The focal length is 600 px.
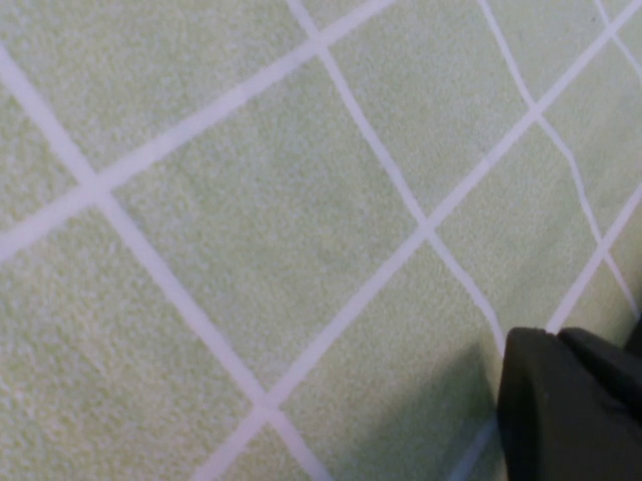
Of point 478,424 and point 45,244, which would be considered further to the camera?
point 478,424

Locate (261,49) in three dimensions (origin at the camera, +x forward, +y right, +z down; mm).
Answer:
(99, -9, -32)

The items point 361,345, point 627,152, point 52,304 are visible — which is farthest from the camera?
point 627,152

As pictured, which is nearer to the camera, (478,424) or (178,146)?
(178,146)

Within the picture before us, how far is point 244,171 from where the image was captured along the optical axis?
0.094 meters

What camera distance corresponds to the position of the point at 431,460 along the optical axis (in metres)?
0.109

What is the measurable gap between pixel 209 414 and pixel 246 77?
0.052 m

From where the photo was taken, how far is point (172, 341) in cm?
8.4

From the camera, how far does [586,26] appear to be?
158 mm

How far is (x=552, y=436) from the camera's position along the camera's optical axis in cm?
8.1

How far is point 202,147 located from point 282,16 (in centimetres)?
2.9

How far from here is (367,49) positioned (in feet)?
0.369

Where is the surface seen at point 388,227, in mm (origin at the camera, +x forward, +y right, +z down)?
(110, 13, -4)

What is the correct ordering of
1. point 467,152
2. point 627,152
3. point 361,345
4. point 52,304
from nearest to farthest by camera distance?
point 52,304 → point 361,345 → point 467,152 → point 627,152

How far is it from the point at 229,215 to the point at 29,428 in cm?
3.9

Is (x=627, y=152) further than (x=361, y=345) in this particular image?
Yes

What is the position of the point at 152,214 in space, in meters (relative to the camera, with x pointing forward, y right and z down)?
(0.085, -0.023, -0.005)

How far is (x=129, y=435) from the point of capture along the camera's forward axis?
0.080 m

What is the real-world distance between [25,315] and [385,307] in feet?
0.190

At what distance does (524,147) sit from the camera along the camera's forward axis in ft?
0.449

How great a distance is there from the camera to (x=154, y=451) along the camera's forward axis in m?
0.081

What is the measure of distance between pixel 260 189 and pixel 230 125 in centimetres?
1.1
